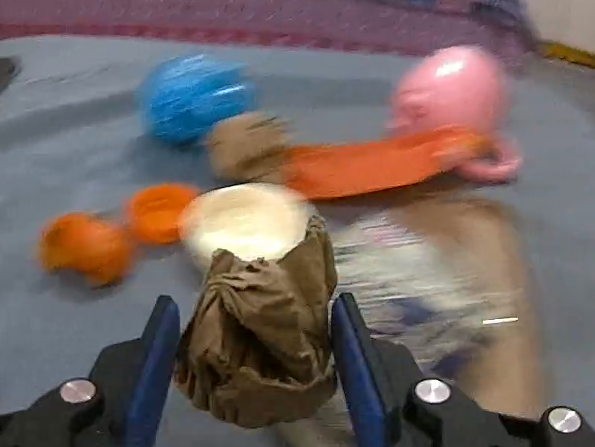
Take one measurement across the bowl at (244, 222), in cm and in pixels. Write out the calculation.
True span ≈ 7.0 cm
Edge pixels: (180, 232), (312, 215)
Span in pixels = √((312 − 180)² + (232 − 215)²) = 133 px
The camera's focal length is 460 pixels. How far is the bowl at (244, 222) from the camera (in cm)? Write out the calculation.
Distance from the camera = focal length × true span / span in pixels = 460 × 7.0 / 133 = 24.2 cm
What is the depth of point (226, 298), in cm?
10.8
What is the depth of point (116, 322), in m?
0.201
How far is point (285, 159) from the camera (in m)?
0.275
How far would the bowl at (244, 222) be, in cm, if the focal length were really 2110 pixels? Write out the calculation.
Distance from the camera = focal length × true span / span in pixels = 2110 × 7.0 / 133 = 111.1 cm
